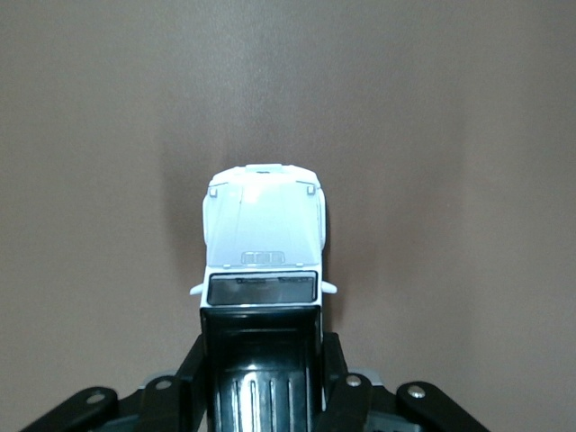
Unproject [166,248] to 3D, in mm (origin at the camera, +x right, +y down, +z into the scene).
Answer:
(-61, 14, 171)

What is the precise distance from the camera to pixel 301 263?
0.465 ft

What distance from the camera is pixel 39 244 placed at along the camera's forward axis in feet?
0.559

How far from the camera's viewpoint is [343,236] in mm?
170

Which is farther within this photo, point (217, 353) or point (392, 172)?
point (392, 172)

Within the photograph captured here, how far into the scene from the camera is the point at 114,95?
16.3cm

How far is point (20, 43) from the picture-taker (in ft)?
0.525

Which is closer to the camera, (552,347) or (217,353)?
(217,353)

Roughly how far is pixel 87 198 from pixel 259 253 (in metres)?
0.093

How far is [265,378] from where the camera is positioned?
0.421 ft

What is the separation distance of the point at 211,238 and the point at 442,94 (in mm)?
124

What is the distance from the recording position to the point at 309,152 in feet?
0.543

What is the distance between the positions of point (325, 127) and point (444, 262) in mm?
88

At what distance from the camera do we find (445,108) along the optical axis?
6.42 inches

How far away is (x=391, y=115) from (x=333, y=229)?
0.061 m

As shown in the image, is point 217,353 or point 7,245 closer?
point 217,353

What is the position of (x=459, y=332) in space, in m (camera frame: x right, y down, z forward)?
(0.085, 0.057, 0.175)

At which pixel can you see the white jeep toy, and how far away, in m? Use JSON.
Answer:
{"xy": [264, 230], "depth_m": 0.142}
